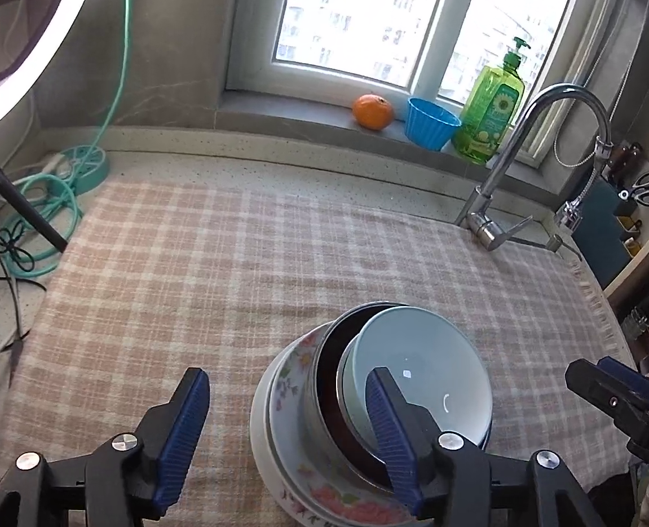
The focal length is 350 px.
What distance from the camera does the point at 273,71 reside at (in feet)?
1.964

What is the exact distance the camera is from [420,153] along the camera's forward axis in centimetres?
63.3

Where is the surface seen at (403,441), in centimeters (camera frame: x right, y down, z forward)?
(2.2, 4.6, 8.1)

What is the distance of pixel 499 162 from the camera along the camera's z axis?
0.480 m

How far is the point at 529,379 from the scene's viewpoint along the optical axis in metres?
0.384

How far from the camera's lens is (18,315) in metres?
0.276

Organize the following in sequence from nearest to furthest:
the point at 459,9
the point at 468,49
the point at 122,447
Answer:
the point at 122,447
the point at 459,9
the point at 468,49

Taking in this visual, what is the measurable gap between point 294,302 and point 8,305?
35.5 cm

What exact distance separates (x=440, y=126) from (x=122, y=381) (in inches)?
24.41

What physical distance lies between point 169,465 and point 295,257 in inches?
13.71

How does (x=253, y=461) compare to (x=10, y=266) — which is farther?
(x=10, y=266)

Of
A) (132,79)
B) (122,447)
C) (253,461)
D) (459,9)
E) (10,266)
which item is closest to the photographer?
(122,447)

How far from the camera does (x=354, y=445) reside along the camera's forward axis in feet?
0.586

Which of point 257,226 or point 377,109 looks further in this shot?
point 377,109

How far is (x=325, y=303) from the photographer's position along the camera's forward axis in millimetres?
376

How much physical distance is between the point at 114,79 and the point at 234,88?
240 millimetres

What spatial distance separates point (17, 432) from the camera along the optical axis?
0.185m

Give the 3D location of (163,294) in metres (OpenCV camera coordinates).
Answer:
(-0.165, 0.031, 0.330)

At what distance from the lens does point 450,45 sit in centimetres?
57.9

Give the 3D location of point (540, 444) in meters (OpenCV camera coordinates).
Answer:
(0.273, 0.214, 0.322)

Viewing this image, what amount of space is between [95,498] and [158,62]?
23.22 inches

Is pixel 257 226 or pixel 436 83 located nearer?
pixel 257 226

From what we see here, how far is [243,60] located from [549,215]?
30.86 inches
